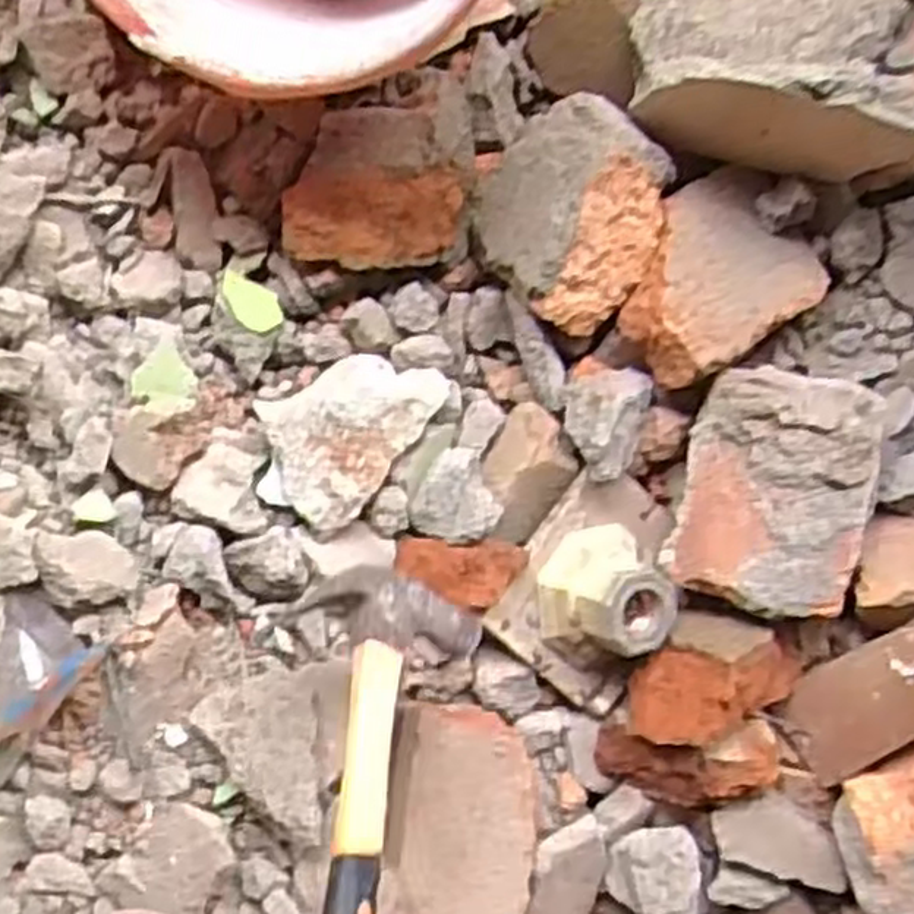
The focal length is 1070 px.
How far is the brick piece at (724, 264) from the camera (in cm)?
64.2
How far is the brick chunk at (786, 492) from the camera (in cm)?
63.4
